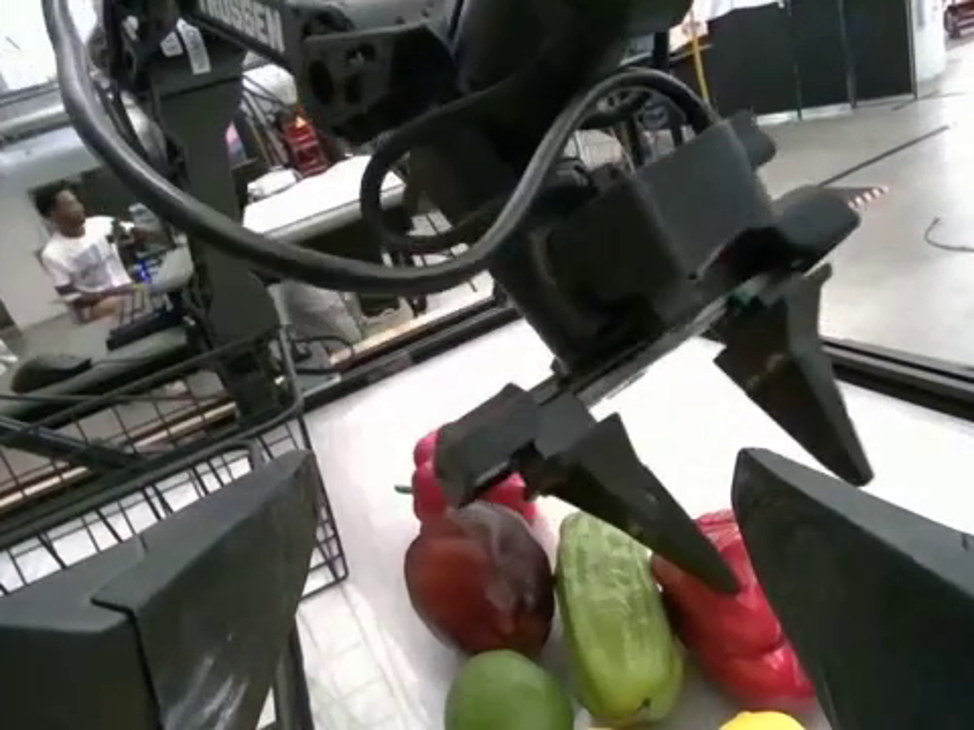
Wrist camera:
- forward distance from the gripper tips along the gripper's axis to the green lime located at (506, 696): 0.09 metres
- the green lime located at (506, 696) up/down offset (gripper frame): 0.15 metres down
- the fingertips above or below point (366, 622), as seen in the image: above
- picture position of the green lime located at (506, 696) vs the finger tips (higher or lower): lower
